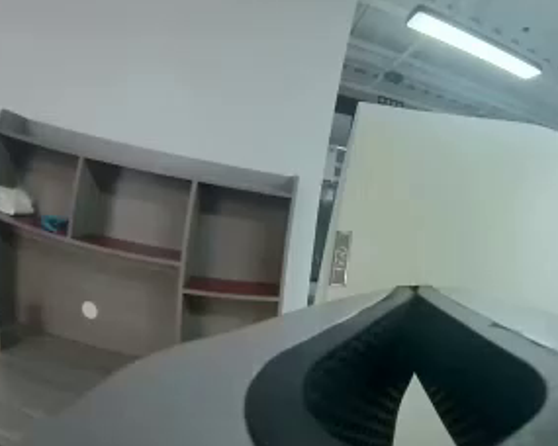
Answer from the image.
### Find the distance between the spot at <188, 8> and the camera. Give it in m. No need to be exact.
0.86 metres

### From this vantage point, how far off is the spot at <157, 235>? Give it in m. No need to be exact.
0.94 metres

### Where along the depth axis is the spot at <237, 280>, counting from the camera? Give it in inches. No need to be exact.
38 inches

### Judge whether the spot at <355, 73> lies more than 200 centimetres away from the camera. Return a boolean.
true

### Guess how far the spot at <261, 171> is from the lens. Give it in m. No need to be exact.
0.91 metres

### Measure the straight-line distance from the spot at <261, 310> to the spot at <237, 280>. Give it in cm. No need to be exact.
11 centimetres

